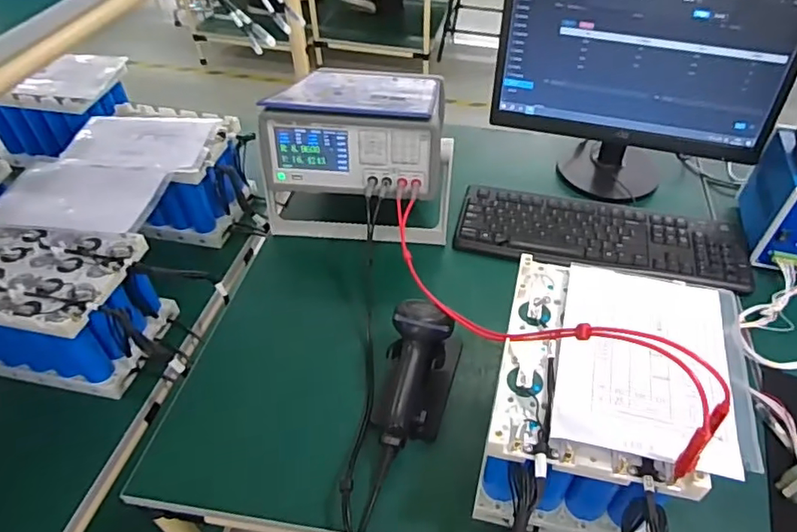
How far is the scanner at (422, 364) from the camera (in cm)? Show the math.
Edges: (428, 301), (397, 448)
Actual span ≈ 17.2 cm
Span in the image = √((428 - 397)² + (448 - 301)²) = 150 px
Focal length ≈ 540 px
Distance from the camera = focal length × actual span / span in the image = 540 × 17.2 / 150 = 61.9 cm
